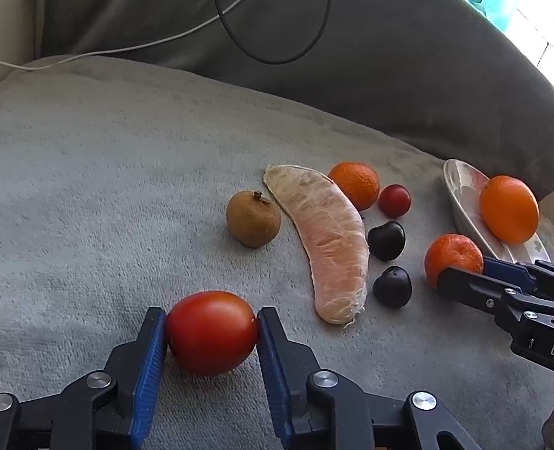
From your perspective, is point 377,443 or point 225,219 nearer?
point 377,443

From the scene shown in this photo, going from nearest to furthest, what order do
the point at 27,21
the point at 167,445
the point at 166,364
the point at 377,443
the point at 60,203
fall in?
the point at 377,443, the point at 167,445, the point at 166,364, the point at 60,203, the point at 27,21

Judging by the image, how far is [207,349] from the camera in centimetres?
10.5

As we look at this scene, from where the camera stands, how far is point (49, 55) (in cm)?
25.7

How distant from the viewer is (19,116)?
17.2cm

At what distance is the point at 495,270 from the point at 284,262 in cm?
15.0

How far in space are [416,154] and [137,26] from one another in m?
0.321

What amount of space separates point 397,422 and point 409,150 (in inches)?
13.07

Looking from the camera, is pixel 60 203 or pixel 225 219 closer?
pixel 60 203

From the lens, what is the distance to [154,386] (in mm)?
85

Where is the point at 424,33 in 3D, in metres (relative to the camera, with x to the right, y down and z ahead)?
(0.171, -0.203, 0.296)

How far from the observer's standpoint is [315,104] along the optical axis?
354 millimetres

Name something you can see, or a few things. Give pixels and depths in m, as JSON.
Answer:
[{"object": "red tomato", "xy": [212, 333], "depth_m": 0.105}, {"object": "grey blanket", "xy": [1, 250], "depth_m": 0.113}]

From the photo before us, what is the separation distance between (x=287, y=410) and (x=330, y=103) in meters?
0.339

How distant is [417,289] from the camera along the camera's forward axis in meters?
0.205

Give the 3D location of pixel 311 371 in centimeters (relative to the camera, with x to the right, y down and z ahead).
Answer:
(1.1, 4.1, 8.8)

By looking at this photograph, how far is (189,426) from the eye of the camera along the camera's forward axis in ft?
0.334

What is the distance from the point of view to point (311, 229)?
196 millimetres
